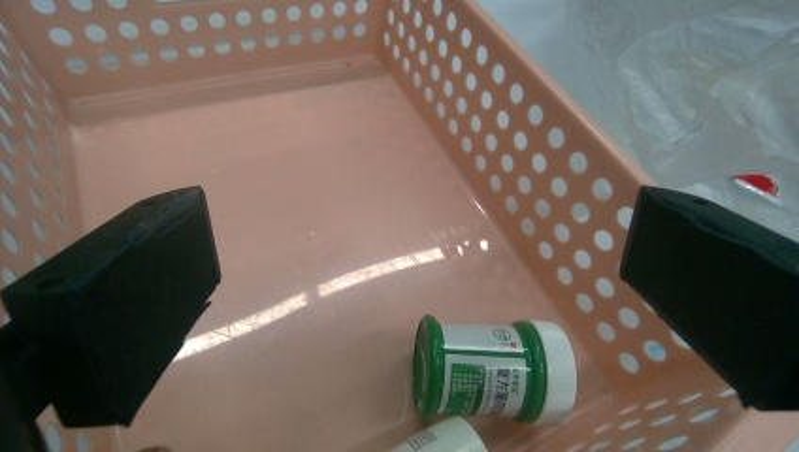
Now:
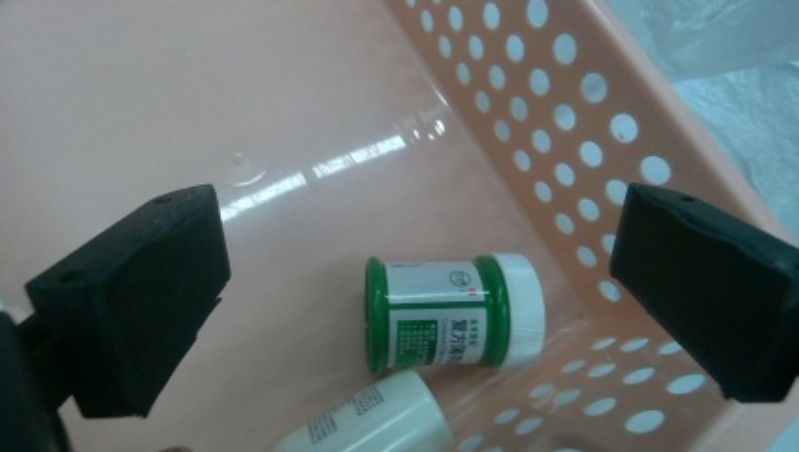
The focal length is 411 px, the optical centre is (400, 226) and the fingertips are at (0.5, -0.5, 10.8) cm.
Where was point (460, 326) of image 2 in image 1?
[504, 373]
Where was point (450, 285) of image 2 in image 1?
[494, 339]
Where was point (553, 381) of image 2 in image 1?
[586, 440]
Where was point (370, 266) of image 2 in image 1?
[425, 322]
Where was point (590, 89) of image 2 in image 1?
[599, 189]
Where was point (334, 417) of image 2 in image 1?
out of view
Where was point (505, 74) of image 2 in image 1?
[531, 181]
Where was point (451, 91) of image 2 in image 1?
[485, 198]
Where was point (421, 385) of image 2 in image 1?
[470, 429]
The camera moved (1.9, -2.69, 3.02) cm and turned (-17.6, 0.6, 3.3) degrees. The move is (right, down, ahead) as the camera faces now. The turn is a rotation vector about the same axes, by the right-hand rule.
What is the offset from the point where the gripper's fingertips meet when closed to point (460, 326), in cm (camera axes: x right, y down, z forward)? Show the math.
In image 1: (504, 373)
Lens distortion: small
Corrected for the turn = (504, 373) rotated by (17.6, -0.6, -3.3) degrees = (498, 235)
Disparity in y = 235 - 326 = -91 px
Pixels from centre = 235 - 226 = 9 px
Depth = (focal length * move down - pixels from centre * move ahead) / disparity = (411 * (-2.69) - 9 * 3.02) / (-91) = (-1105.59 - 27.18) / (-91) = -1132.77 / (-91) = 12.4 cm
Right of the camera = (x - centre x) * depth / focal length = (460 - 400) * 12.4 / 411 = 1.8 cm
Down from the camera = (y - centre y) * depth / focal length = (326 - 226) * 12.4 / 411 = 3.0 cm
From the fingertips = (right, down, depth) - fingertips = (1.8, 3.0, 12.4) - (0.5, -0.5, 10.8) = (1.3, 3.5, 1.6) cm
Between the fingers? no
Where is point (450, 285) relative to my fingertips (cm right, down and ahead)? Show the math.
In image 1: (494, 339)
Lens distortion: small
Corrected for the turn = (494, 339) rotated by (17.6, -0.6, -3.3) degrees = (489, 205)
Disparity in y = 205 - 285 = -80 px
Pixels from centre = 205 - 226 = -21 px
Depth = (focal length * move down - pixels from centre * move ahead) / disparity = (411 * (-2.69) - (-21) * 3.02) / (-80) = (-1105.59 - (-63.42)) / (-80) = -1042.17 / (-80) = 13.0 cm
Right of the camera = (x - centre x) * depth / focal length = (450 - 400) * 13.0 / 411 = 1.6 cm
Down from the camera = (y - centre y) * depth / focal length = (285 - 226) * 13.0 / 411 = 1.9 cm
From the fingertips = (right, down, depth) - fingertips = (1.6, 1.9, 13.0) - (0.5, -0.5, 10.8) = (1.1, 2.4, 2.2) cm
Between the fingers? no
